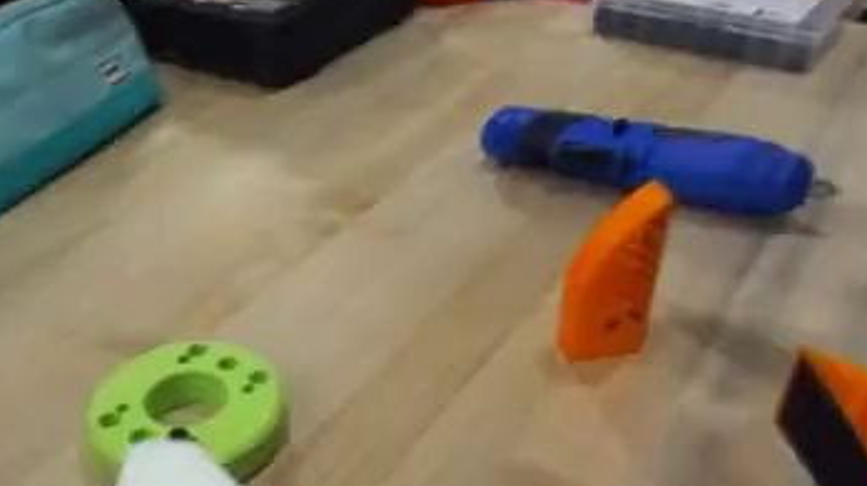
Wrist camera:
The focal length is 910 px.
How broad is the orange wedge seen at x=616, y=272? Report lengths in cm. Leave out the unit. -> 4.1
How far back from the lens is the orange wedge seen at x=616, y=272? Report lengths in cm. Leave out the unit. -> 42.6
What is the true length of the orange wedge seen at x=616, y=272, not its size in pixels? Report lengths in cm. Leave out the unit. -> 8.5
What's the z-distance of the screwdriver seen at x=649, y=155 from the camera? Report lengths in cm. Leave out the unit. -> 55.8
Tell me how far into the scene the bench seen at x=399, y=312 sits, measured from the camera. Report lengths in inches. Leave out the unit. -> 19.4
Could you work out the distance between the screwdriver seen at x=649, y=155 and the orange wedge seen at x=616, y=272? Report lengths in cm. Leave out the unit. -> 16.5
